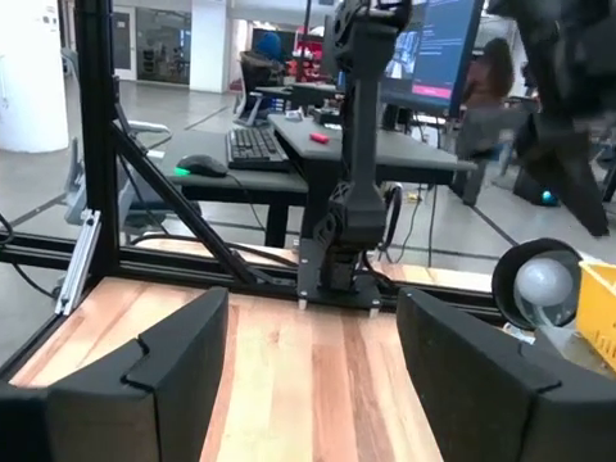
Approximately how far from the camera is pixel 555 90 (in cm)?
30.2

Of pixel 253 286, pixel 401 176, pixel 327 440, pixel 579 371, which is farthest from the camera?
pixel 401 176

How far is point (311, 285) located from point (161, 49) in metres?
5.010

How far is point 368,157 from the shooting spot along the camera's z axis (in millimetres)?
563

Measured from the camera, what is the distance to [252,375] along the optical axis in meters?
0.476

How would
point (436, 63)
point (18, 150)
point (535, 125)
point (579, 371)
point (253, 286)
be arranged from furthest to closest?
point (18, 150)
point (436, 63)
point (253, 286)
point (535, 125)
point (579, 371)

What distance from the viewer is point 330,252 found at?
61.4 cm

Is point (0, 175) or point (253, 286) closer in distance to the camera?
point (253, 286)

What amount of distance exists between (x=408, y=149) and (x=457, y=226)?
274.8 centimetres

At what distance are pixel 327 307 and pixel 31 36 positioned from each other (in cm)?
396.8

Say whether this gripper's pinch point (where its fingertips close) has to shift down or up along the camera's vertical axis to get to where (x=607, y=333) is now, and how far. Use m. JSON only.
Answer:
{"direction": "down", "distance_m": 0.056}

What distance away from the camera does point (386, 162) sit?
102.7 centimetres

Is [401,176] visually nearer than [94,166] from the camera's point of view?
No

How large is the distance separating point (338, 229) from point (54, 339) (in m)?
0.386

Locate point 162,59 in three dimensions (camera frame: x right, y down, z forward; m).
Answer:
(-1.743, -2.045, 4.823)

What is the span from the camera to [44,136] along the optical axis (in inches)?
142.68

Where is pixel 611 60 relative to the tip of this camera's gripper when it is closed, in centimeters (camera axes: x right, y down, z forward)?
(18.5, -12.4, 16.2)

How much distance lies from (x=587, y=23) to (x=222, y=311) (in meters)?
0.324

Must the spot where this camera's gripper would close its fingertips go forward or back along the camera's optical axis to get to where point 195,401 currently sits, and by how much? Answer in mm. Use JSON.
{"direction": "back", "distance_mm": 33}

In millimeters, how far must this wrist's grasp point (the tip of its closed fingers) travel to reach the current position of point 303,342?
458

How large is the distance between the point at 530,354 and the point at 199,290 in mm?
592

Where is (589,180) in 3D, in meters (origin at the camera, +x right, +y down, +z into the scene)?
(0.190, -0.034, 0.296)

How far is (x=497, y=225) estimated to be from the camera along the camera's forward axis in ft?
12.780

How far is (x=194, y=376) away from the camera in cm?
7.5

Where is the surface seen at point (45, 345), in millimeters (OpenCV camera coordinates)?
(-309, 135, 461)

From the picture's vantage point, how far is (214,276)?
636 millimetres
